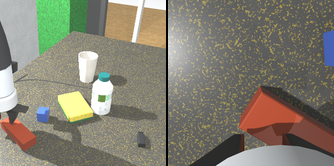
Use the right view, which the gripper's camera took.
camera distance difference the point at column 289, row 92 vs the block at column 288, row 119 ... 2cm
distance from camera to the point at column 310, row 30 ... 13cm
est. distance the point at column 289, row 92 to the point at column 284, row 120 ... 3cm
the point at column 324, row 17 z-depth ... 13cm
